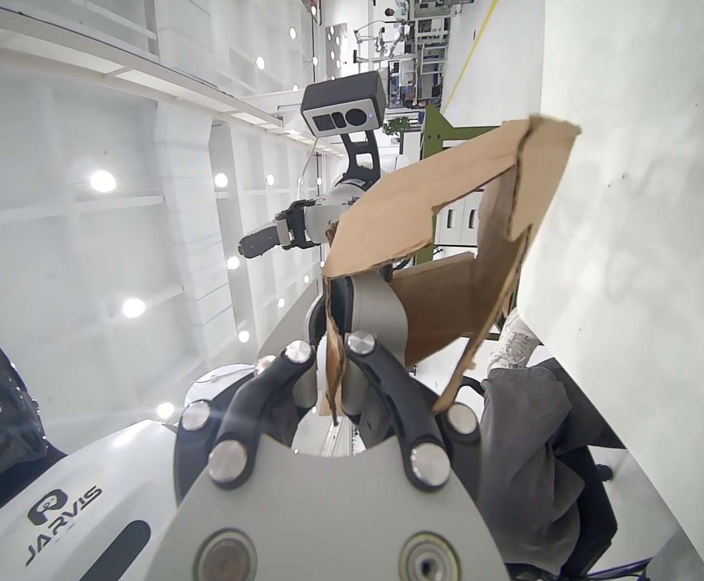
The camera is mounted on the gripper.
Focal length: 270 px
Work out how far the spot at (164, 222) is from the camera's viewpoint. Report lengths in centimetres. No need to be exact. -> roughly 367 cm
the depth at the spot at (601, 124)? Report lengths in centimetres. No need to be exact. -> roughly 28 cm
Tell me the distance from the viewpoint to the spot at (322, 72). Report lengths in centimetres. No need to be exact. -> roughly 555 cm
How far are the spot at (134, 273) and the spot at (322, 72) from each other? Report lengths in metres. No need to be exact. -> roughly 5.62 m
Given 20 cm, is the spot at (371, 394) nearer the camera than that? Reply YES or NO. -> YES
